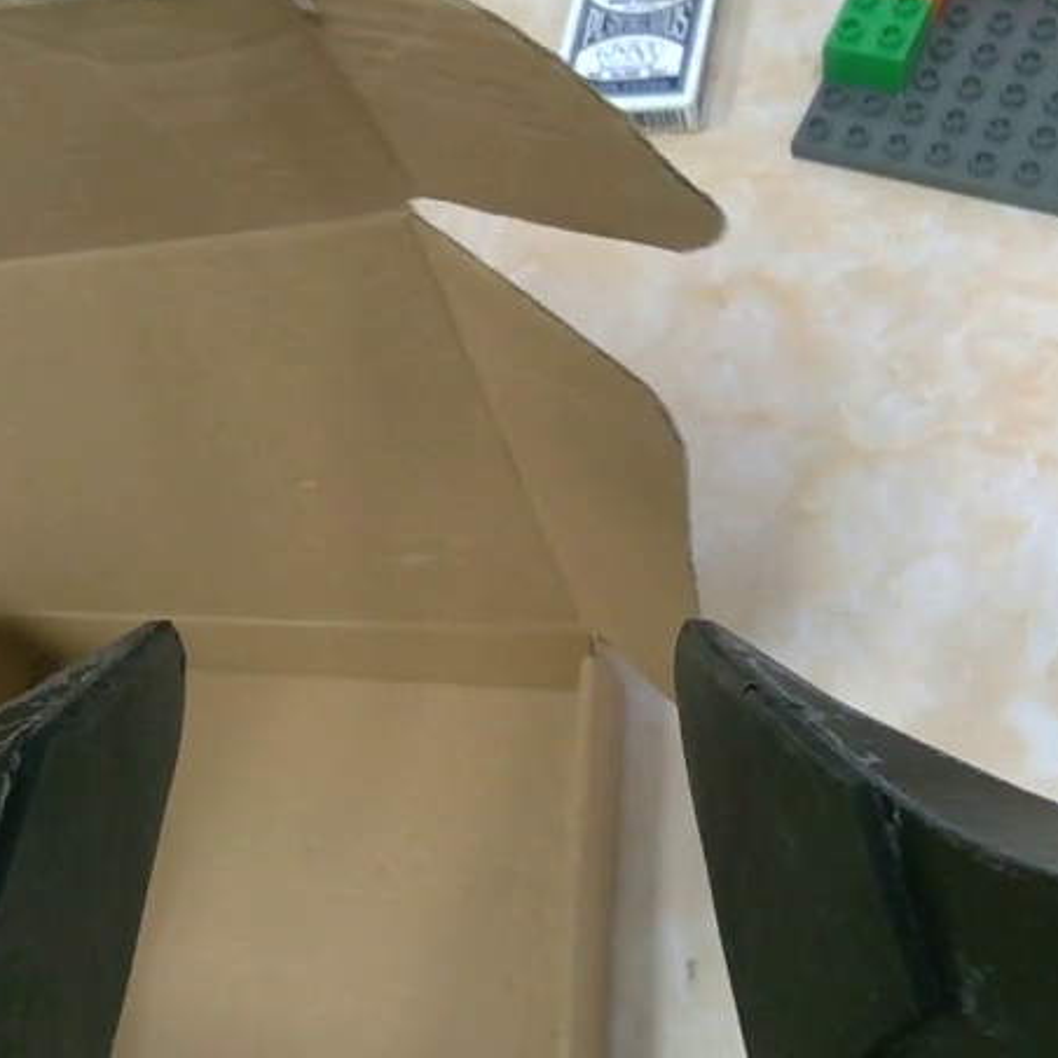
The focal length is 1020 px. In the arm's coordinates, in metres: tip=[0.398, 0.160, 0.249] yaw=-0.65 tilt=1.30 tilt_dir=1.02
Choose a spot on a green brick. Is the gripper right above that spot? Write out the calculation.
Green brick: pixel (874, 50)
Spot straight below the gripper: (652, 821)
Error right in the picture ≈ 0.113 m
Error up in the picture ≈ 0.277 m
Picture right, in the arm's axes = (cos(yaw), sin(yaw)) = (cos(-0.65), sin(-0.65)) = (0.796, -0.605)
Picture up, in the arm's axes = (-sin(yaw), cos(yaw)) = (0.605, 0.796)
Move = error right × picture right + error up × picture up = 0.113 × (0.796, -0.605) + 0.277 × (0.605, 0.796) = (0.258, 0.152) m
Goal = tip + move = (0.398, 0.160) + (0.258, 0.152) = (0.656, 0.312) m
Distance to move = √(0.258² + 0.152²) = 0.299 m
Lined up (within 0.02 m)? 0.299 ≥ 0.02, so no
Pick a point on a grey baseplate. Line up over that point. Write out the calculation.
Grey baseplate: pixel (1031, 122)
Spot straight below the gripper: (652, 821)
Error right in the picture ≈ 0.165 m
Error up in the picture ≈ 0.244 m
Picture right, in the arm's axes = (cos(yaw), sin(yaw)) = (cos(-0.65), sin(-0.65)) = (0.796, -0.605)
Picture up, in the arm's axes = (-sin(yaw), cos(yaw)) = (0.605, 0.796)
Move = error right × picture right + error up × picture up = 0.165 × (0.796, -0.605) + 0.244 × (0.605, 0.796) = (0.279, 0.094) m
Goal = tip + move = (0.398, 0.160) + (0.279, 0.094) = (0.677, 0.254) m
Distance to move = √(0.279² + 0.094²) = 0.294 m
Lined up to begin with (within 0.02 m)? 0.294 ≥ 0.02, so no
